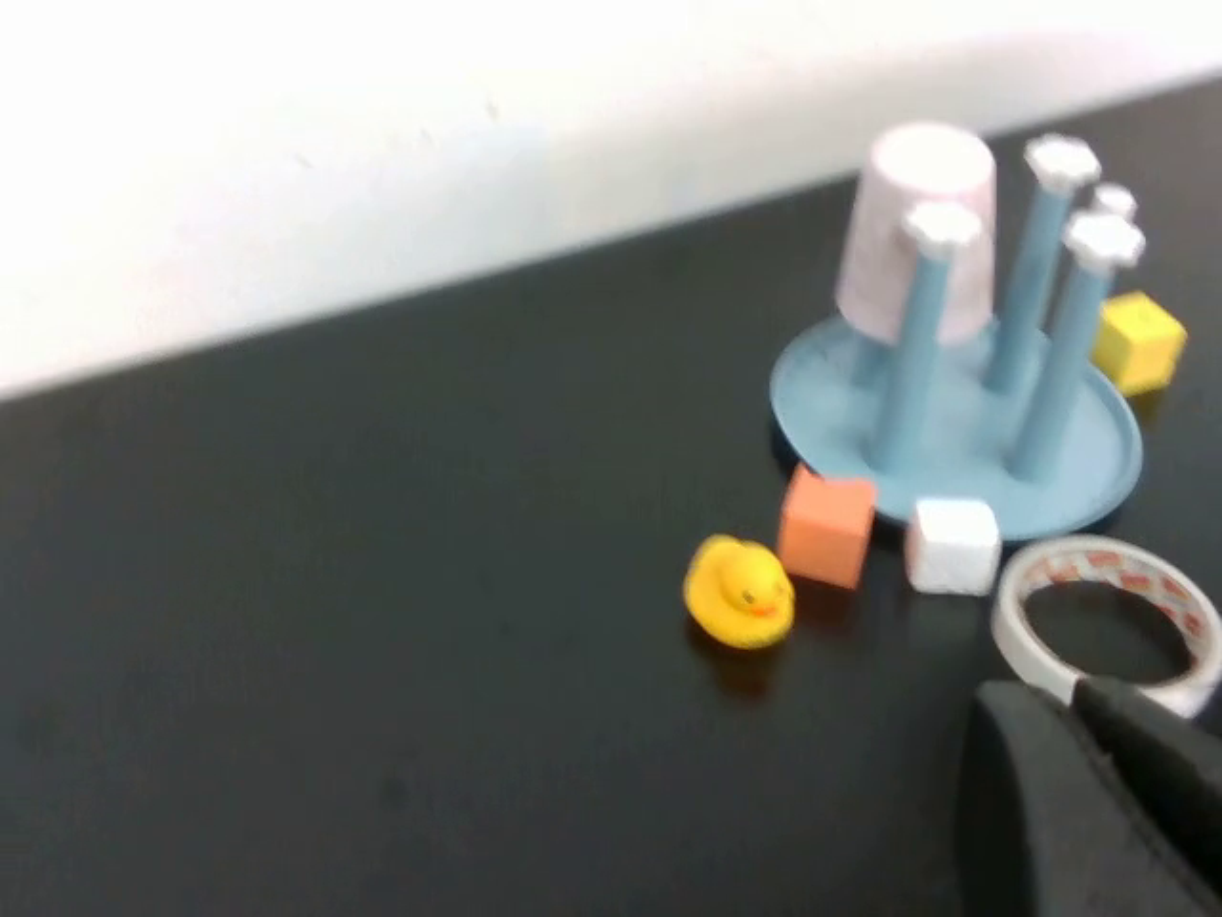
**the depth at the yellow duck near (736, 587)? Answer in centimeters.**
49.4 centimeters or so.

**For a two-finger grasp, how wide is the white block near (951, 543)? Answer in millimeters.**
About 40 millimeters, judging by the image.

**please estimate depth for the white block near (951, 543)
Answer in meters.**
Depth: 0.520 meters.

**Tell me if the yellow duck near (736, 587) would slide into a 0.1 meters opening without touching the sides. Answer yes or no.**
Yes.

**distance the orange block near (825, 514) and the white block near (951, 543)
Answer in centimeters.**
Somewhere around 5.6 centimeters.

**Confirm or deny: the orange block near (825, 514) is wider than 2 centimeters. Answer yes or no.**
Yes.

